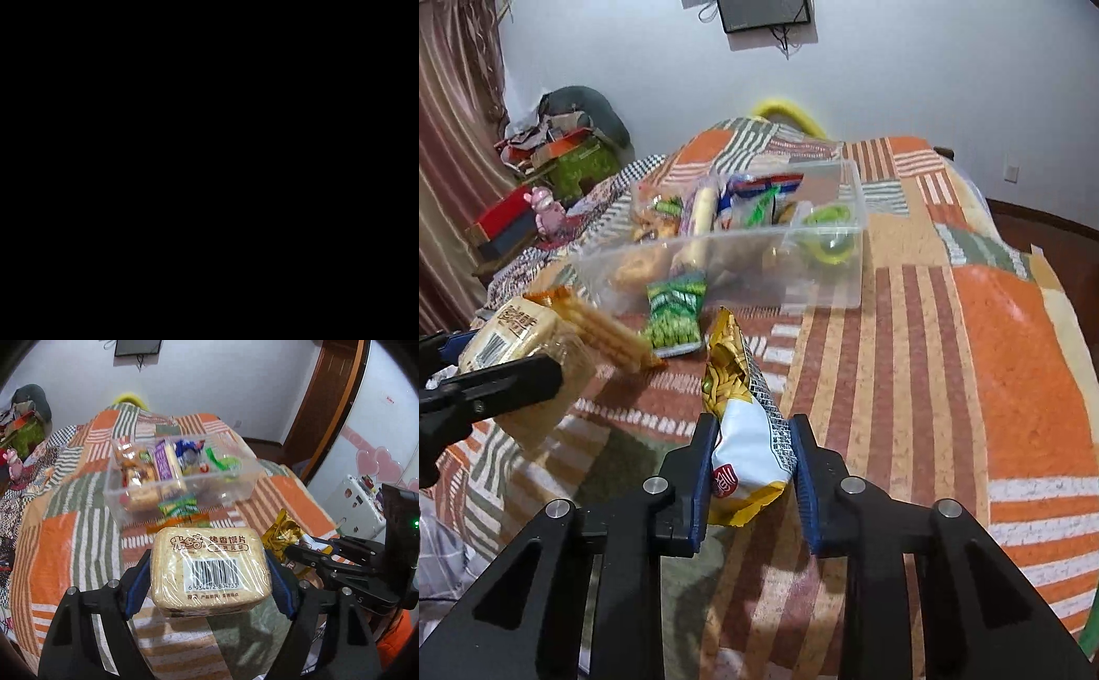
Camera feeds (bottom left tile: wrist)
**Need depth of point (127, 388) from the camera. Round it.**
That's 100 centimeters.

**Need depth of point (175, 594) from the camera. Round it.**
That's 8 centimeters.

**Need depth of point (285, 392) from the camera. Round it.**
That's 150 centimeters.

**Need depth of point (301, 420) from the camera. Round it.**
That's 168 centimeters.

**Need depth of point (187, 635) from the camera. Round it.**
That's 13 centimeters.

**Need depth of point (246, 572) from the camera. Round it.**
That's 9 centimeters.

